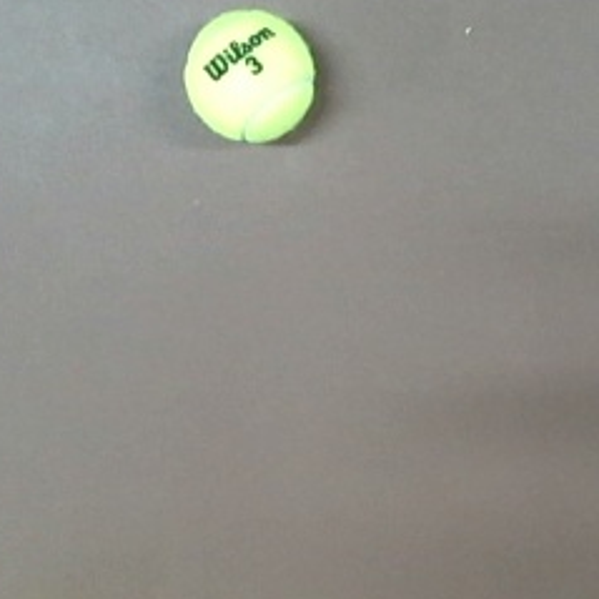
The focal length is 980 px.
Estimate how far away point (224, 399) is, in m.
0.601
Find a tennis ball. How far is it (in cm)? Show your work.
Position in the image: (249, 66)
Edges: (203, 29), (297, 123)
Size in pixels = √((297 - 203)² + (123 - 29)²) = 133 px
Real size ≈ 6.7 cm
Depth = focal length · real size / size in pixels = 980 · 6.7 / 133 = 49.4 cm
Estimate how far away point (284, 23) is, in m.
0.509
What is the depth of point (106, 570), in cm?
63.1
